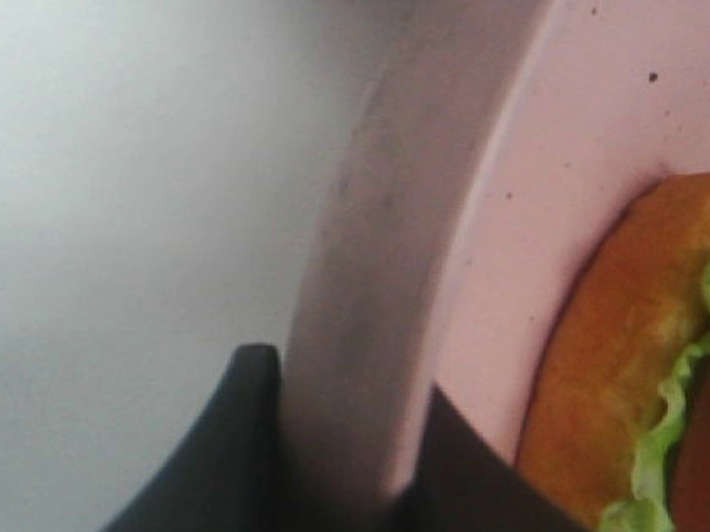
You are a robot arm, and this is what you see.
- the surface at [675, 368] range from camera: 14.3 cm
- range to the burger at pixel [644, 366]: 14.6 cm
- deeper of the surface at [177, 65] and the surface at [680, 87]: the surface at [177, 65]
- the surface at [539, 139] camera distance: 13.7 cm
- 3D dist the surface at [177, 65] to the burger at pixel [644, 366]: 11.0 cm
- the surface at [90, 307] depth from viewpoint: 18.8 cm
